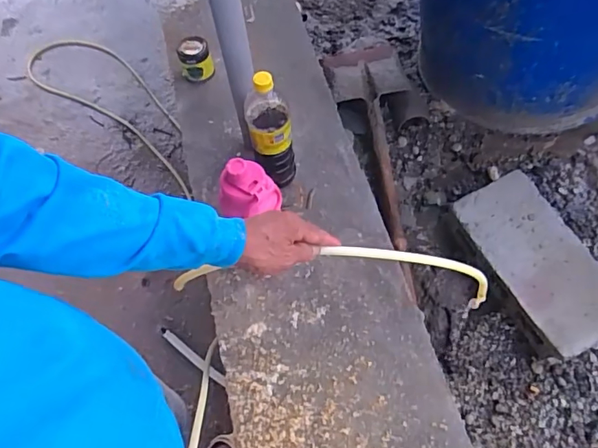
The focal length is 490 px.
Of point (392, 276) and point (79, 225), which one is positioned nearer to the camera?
point (79, 225)

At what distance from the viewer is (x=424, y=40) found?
4.859 feet

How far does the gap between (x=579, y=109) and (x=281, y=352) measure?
966 mm

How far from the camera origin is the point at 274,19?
127.6 centimetres

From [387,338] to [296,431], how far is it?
211mm

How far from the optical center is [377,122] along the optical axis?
136.0 cm

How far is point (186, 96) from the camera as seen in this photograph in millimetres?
1160

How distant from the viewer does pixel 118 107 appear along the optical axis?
5.733 ft

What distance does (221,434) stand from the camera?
1180mm

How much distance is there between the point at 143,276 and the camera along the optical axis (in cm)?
143.5

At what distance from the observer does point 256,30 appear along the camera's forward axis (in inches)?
48.64

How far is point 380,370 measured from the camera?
2.635ft

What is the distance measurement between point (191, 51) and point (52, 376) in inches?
37.99

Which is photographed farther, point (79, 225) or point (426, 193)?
point (426, 193)

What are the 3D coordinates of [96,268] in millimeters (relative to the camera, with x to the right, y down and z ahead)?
(-177, 39, 427)

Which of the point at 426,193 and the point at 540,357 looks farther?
the point at 426,193

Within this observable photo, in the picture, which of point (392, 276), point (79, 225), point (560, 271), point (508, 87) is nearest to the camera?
point (79, 225)

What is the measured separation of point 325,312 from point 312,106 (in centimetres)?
48.5

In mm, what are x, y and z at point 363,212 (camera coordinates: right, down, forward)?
(124, -23, 941)

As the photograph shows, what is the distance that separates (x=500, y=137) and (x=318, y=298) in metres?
0.77

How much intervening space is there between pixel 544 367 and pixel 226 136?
0.86 meters

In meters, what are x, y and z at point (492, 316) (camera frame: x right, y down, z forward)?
(0.442, 0.210, 1.112)

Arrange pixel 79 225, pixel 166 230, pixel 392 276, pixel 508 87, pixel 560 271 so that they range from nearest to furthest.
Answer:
pixel 79 225
pixel 166 230
pixel 392 276
pixel 560 271
pixel 508 87
